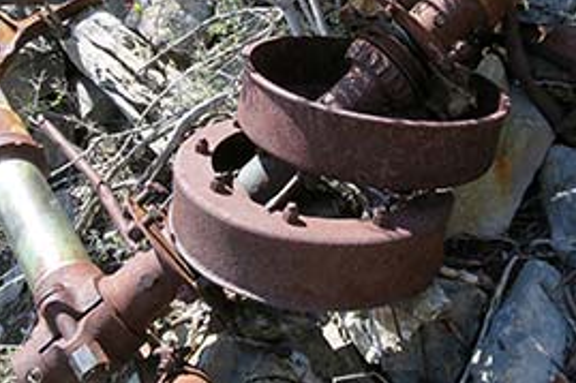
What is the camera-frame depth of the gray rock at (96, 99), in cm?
357.2
